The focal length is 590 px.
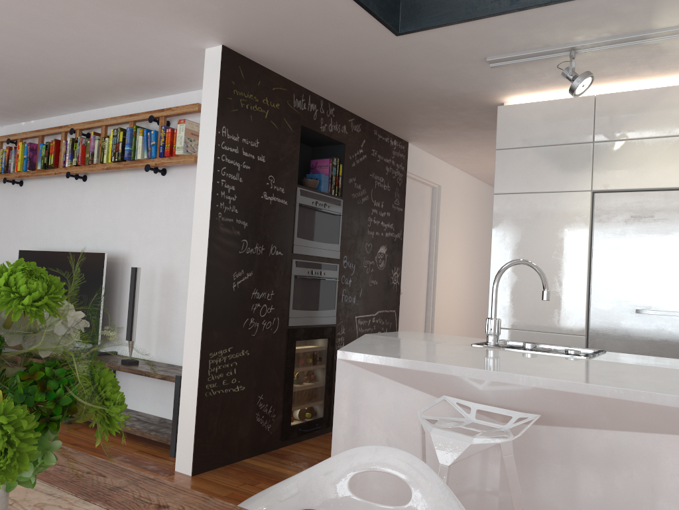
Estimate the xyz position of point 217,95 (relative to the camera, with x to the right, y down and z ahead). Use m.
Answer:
(-0.72, -0.94, 3.46)

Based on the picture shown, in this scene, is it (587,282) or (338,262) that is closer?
(587,282)

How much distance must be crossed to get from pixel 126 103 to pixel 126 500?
4331 mm

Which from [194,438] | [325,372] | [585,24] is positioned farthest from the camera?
[325,372]

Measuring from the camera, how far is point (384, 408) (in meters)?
2.31

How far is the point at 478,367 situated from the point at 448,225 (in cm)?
440

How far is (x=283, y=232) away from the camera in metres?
3.99

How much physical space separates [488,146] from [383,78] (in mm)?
1968

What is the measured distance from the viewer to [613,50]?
10.6 feet

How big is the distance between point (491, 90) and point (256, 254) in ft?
6.33

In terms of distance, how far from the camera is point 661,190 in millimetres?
3557

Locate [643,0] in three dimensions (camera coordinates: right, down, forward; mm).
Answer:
(1381, -1155, 2671)

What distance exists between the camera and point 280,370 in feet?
13.1

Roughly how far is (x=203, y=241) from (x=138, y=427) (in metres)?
1.47

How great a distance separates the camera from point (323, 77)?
12.9ft

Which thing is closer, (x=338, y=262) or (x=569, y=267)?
(x=569, y=267)

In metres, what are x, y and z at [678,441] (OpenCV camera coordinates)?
(1.03, 0.56, 1.79)

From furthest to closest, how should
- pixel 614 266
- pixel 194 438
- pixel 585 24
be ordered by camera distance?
pixel 614 266 → pixel 194 438 → pixel 585 24

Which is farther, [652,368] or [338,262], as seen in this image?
[338,262]

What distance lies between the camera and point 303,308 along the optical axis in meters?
4.19

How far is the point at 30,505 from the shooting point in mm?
999

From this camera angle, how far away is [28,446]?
23.8 inches

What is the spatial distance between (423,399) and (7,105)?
4.64 meters
